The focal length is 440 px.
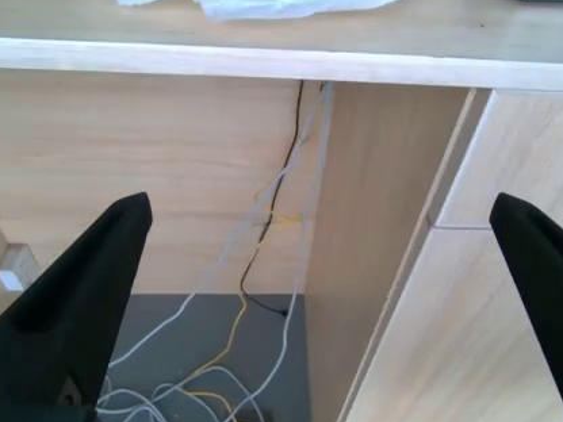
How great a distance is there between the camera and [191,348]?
1.156 meters

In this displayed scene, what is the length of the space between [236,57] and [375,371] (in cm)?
43.5

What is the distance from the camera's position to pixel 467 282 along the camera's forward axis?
0.418 metres

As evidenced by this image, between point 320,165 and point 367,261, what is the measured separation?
1.300 feet

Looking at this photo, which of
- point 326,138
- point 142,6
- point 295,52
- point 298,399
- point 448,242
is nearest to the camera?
point 295,52

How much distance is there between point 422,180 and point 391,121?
0.412ft

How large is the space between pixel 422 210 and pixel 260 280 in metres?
0.882

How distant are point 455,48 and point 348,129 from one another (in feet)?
1.361

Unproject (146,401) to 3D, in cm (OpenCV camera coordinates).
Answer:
(-31.6, 45.2, 106.8)

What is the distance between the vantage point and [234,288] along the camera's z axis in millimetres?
1242

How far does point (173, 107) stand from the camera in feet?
2.801

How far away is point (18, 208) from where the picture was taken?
40.91 inches

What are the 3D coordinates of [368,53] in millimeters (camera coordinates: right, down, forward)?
(50, -88, 257)

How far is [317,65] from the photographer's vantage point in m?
0.255

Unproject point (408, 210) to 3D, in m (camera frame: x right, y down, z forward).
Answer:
(0.115, 0.000, 0.404)

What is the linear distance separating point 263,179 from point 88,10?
694 millimetres

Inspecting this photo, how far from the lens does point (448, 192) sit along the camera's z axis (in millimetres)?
336

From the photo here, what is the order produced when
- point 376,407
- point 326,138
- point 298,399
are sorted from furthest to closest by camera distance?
point 298,399 > point 326,138 > point 376,407

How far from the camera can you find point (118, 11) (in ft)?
0.920

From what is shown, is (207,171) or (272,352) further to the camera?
(272,352)

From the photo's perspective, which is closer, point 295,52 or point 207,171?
point 295,52

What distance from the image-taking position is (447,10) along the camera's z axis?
324 mm
